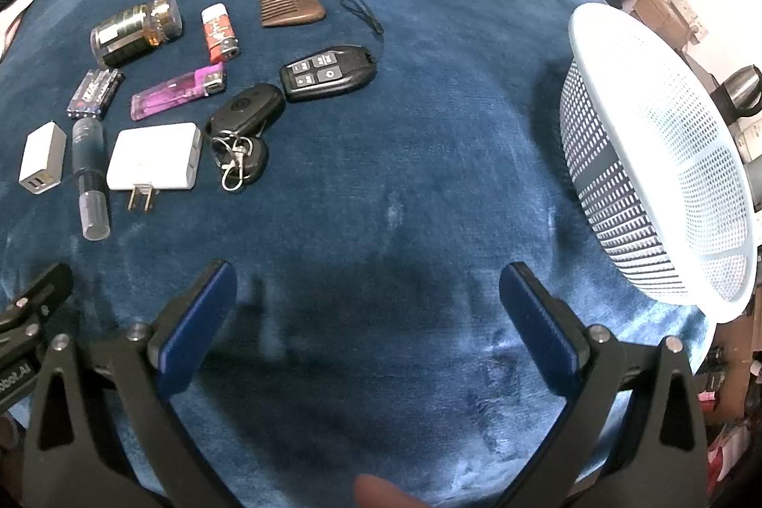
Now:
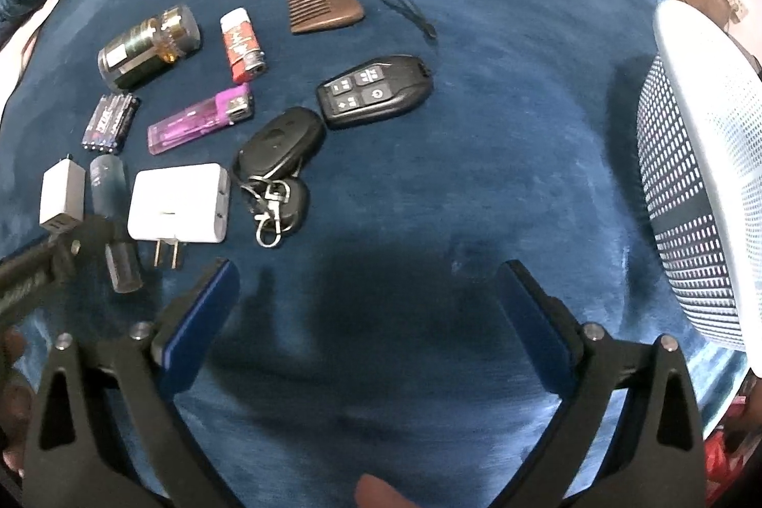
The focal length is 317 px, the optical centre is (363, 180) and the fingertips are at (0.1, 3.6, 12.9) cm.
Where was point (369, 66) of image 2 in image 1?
[325, 52]
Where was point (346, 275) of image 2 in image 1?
[295, 213]
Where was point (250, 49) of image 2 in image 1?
[227, 36]
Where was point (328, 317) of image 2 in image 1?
[279, 249]
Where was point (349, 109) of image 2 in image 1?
[306, 85]
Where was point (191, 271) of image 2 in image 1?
[162, 216]
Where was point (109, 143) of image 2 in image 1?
[93, 110]
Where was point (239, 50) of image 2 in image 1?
[217, 37]
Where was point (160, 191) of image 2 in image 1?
[139, 145]
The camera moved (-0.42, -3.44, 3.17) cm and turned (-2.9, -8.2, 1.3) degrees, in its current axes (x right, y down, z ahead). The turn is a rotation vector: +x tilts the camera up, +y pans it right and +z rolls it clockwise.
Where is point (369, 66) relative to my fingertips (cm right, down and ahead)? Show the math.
In image 1: (325, 52)
Lens distortion: too large to triangulate
Estimated depth ≈ 17.4 cm
Right of the camera ≈ 0.4 cm
Down from the camera ≈ -6.6 cm
From the fingertips = (right, down, depth) − fingertips = (0.4, -6.6, 17.4) − (0.1, 3.6, 12.9) = (0.3, -10.2, 4.5) cm
If I closed now, would that point be between the fingertips? no
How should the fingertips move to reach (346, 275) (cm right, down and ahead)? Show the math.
In image 1: (295, 213)
Lens distortion: small
With the camera's turn undone = (295, 213) rotated by (2.9, 8.2, -1.3) degrees = (342, 197)
Shift in y = 197 − 275 = -78 px
Pixels from centre = 197 − 180 = 17 px
Depth = (focal length × move down − pixels from centre × move ahead) ÷ shift = (317 × (-3.44) − 17 × 3.17) ÷ (-78) = (-1090.48 − 53.89) ÷ (-78) = -1144.37 ÷ (-78) = 14.7 cm
Right of the camera = (x − centre x) × depth ÷ focal length = (346 − 363) × 14.7 ÷ 317 = -0.8 cm
Down from the camera = (y − centre y) × depth ÷ focal length = (275 − 180) × 14.7 ÷ 317 = 4.4 cm
From the fingertips = (right, down, depth) − fingertips = (-0.8, 4.4, 14.7) − (0.1, 3.6, 12.9) = (-0.9, 0.8, 1.8) cm
If I closed now, would that point be between the fingertips? maybe
